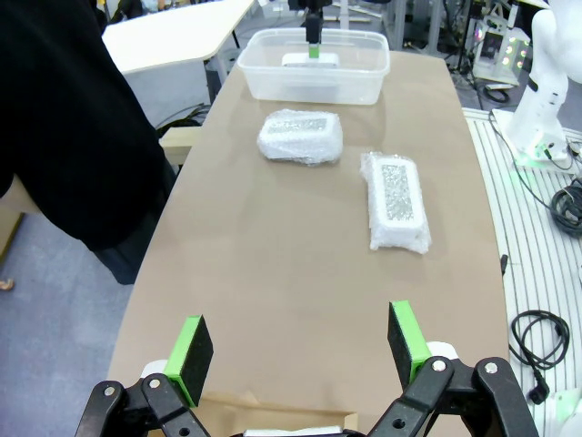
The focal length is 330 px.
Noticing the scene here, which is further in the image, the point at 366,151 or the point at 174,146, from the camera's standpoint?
the point at 174,146

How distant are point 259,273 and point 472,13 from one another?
7.745 ft

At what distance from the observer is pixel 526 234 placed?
64.1 cm

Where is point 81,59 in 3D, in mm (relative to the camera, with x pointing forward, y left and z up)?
(432, 362, 279)

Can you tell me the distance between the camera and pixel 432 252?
1.624 ft

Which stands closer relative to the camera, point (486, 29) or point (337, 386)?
point (337, 386)

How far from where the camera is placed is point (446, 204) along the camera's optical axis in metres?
0.54

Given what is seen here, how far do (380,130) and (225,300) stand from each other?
1.492 feet

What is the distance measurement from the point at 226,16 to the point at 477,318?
124.9 cm

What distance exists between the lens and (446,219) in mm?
526

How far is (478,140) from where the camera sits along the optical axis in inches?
31.94

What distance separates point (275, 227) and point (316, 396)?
0.27m

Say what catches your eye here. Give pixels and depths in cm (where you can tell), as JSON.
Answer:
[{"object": "clock", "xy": [310, 61]}, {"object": "tub", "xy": [273, 82], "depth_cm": 67.3}]

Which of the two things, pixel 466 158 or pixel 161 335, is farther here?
pixel 466 158

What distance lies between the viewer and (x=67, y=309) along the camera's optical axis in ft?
4.73

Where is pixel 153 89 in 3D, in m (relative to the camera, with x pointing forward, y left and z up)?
(2.460, 1.185, 1.125)

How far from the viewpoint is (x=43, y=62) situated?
1.141ft

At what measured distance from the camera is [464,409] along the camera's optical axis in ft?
0.28
